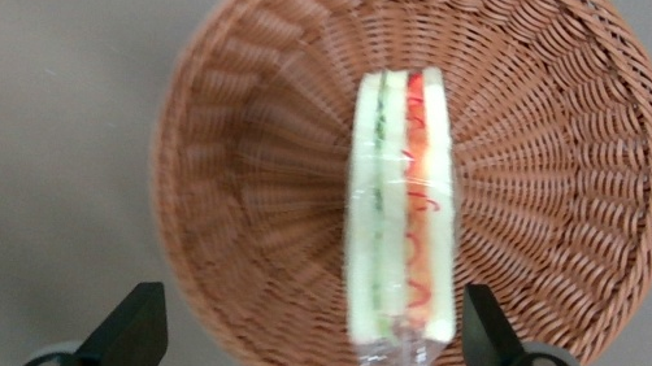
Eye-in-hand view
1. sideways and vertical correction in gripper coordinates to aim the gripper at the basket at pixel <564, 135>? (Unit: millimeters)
Shift 143 mm right and 23 mm up.
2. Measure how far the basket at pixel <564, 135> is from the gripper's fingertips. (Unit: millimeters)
The gap is 213 mm.
